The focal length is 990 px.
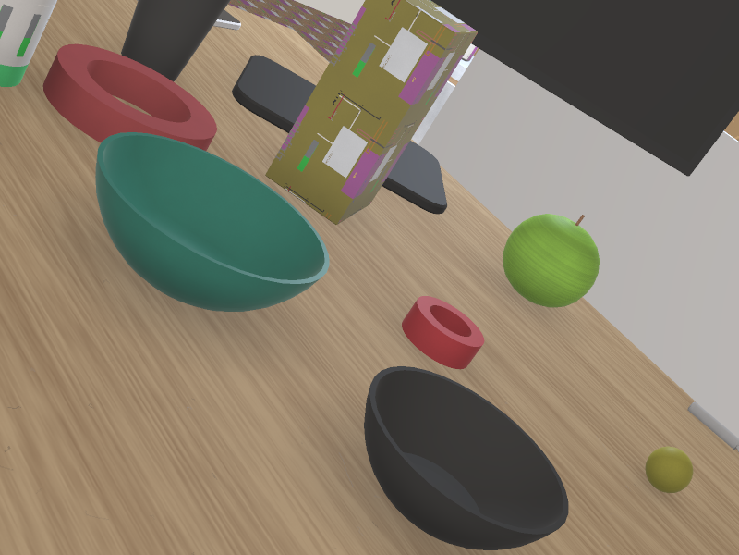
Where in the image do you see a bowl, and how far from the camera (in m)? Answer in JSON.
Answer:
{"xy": [459, 463], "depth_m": 0.510}

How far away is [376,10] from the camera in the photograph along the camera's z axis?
0.684 m

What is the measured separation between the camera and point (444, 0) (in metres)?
0.887

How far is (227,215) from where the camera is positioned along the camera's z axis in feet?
1.906

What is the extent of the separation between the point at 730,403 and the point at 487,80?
0.579 meters

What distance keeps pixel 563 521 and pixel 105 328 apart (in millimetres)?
229

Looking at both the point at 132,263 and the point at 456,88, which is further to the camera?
the point at 456,88

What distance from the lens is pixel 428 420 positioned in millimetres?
512

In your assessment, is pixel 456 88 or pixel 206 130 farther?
pixel 456 88

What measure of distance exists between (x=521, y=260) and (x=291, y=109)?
0.252 meters

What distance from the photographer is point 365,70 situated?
697mm

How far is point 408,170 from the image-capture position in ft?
3.044

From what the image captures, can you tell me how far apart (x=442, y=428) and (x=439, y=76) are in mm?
308

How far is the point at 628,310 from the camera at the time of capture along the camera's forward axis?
127.2 centimetres

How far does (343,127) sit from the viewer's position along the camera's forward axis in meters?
0.711

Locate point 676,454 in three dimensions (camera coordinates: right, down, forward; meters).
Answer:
(0.197, 0.114, 0.634)

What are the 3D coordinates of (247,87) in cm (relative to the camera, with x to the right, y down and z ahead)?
(-10.8, -16.7, 86.8)

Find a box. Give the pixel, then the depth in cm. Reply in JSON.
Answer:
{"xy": [369, 104], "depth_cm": 70.1}

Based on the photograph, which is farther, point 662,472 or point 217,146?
point 217,146
